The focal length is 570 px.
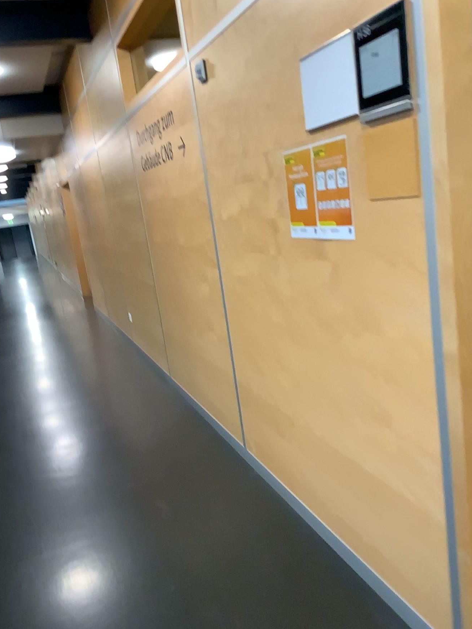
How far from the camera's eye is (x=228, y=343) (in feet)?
9.77

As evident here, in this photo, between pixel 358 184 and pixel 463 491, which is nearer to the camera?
pixel 463 491

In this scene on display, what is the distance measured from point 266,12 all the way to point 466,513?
5.43ft

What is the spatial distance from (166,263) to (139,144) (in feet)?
2.62

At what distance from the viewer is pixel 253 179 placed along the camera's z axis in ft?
7.47

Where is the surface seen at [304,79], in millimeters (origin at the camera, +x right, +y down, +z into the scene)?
(209, -718, 1753)

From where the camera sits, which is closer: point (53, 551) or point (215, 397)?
point (53, 551)

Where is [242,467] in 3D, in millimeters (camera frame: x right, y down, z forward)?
(34, 823, 3066)

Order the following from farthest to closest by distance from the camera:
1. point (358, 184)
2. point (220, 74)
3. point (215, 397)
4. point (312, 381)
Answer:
1. point (215, 397)
2. point (220, 74)
3. point (312, 381)
4. point (358, 184)

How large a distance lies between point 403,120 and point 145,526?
6.77ft

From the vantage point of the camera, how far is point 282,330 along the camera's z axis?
2320 millimetres

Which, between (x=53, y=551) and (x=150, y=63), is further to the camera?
(x=150, y=63)

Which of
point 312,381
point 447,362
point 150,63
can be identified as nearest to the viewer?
point 447,362

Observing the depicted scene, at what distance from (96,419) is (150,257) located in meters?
1.27

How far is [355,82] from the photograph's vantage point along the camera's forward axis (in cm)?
151

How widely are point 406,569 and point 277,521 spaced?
2.69 ft

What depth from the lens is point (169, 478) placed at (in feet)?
10.0

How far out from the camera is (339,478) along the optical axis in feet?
6.90

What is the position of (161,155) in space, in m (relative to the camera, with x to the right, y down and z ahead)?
(-0.45, -0.96, 3.44)

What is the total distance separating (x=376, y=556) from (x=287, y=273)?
1047 millimetres

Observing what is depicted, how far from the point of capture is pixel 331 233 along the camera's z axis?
1.81 meters

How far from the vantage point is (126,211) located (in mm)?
4836

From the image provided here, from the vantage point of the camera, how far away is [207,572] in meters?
2.22
